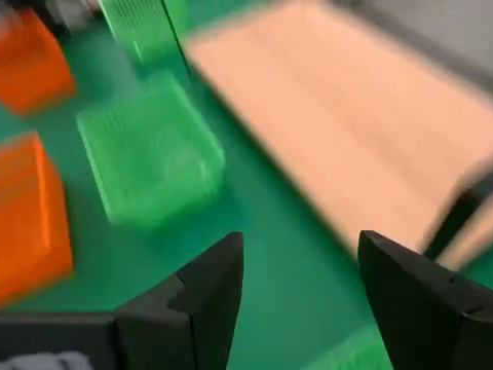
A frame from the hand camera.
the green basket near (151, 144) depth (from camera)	38.4 centimetres
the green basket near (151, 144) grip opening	11.0 centimetres
